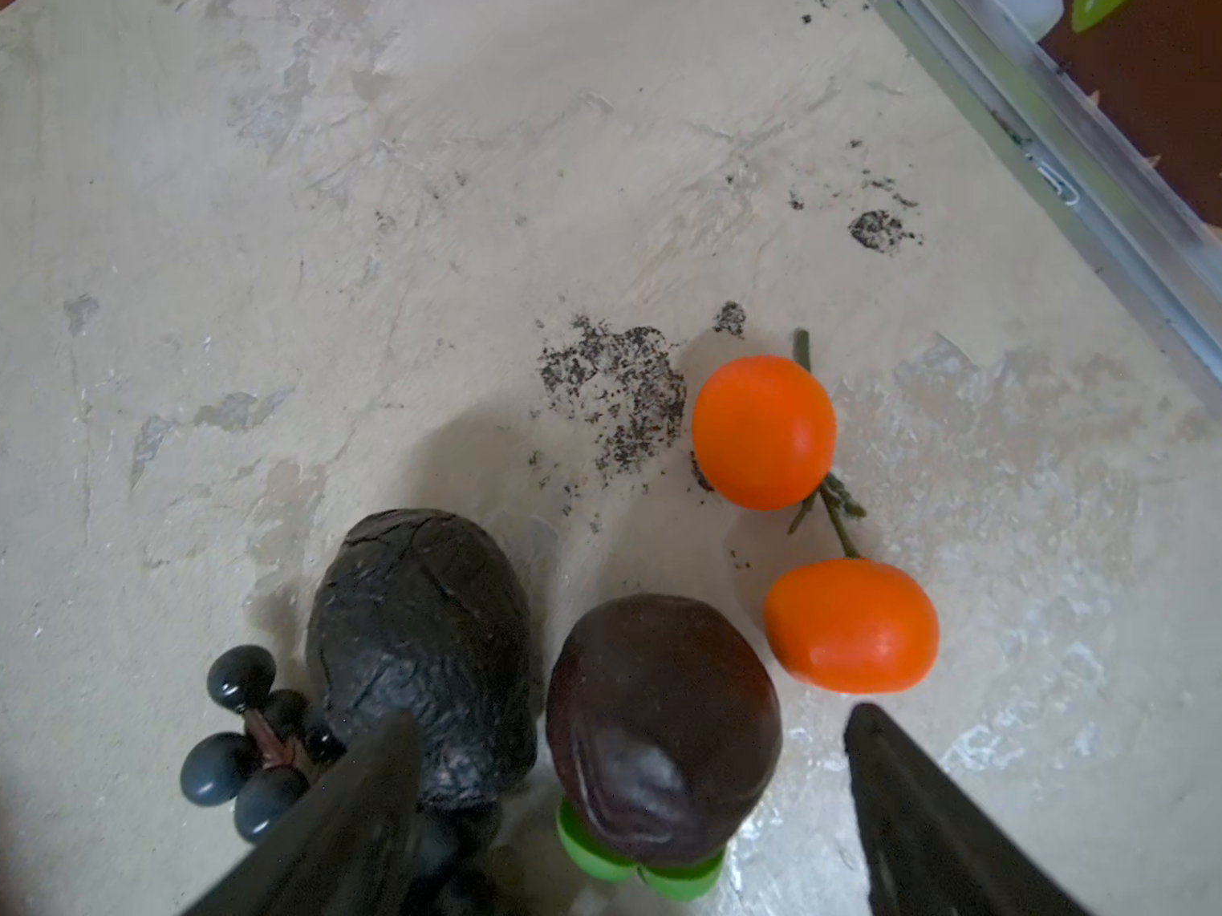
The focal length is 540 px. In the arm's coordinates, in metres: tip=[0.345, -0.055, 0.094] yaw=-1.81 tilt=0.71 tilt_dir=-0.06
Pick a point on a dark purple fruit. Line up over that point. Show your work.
Dark purple fruit: at (659, 720)
Spot straight below the gripper: (648, 703)
Error right in the picture ≈ 0.003 m
Error up in the picture ≈ -0.003 m
Picture right, in the arm's axes = (cos(yaw), sin(yaw)) = (cos(-1.81), sin(-1.81)) = (-0.237, -0.972)
Picture up, in the arm's axes = (-sin(yaw), cos(yaw)) = (0.972, -0.237)
Move = error right × picture right + error up × picture up = 0.003 × (-0.237, -0.972) + (-0.003) × (0.972, -0.237) = (-0.004, -0.002) m
New position = tip + move = (0.345, -0.055) + (-0.004, -0.002) = (0.341, -0.057) m
Distance to move = √((-0.004)² + (-0.002)²) = 0.004 m
Lined up already (within 0.02 m)? 0.004 < 0.02, so yes
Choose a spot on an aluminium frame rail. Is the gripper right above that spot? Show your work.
Aluminium frame rail: at (1110, 177)
Spot straight below the gripper: (648, 703)
Error right in the picture ≈ 0.169 m
Error up in the picture ≈ 0.164 m
Picture right, in the arm's axes = (cos(yaw), sin(yaw)) = (cos(-1.81), sin(-1.81)) = (-0.237, -0.972)
Picture up, in the arm's axes = (-sin(yaw), cos(yaw)) = (0.972, -0.237)
Move = error right × picture right + error up × picture up = 0.169 × (-0.237, -0.972) + 0.164 × (0.972, -0.237) = (0.119, -0.203) m
New position = tip + move = (0.345, -0.055) + (0.119, -0.203) = (0.464, -0.258) m
Distance to move = √(0.119² + (-0.203)²) = 0.235 m
Lined up (within 0.02 m)? 0.235 ≥ 0.02, so no
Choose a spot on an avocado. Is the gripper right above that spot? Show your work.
Avocado: at (428, 620)
Spot straight below the gripper: (648, 703)
Error right in the picture ≈ -0.055 m
Error up in the picture ≈ 0.015 m
Picture right, in the arm's axes = (cos(yaw), sin(yaw)) = (cos(-1.81), sin(-1.81)) = (-0.237, -0.972)
Picture up, in the arm's axes = (-sin(yaw), cos(yaw)) = (0.972, -0.237)
Move = error right × picture right + error up × picture up = -0.055 × (-0.237, -0.972) + 0.015 × (0.972, -0.237) = (0.028, 0.050) m
New position = tip + move = (0.345, -0.055) + (0.028, 0.050) = (0.373, -0.005) m
Distance to move = √(0.028² + 0.050²) = 0.057 m
Lined up (within 0.02 m)? 0.057 ≥ 0.02, so no
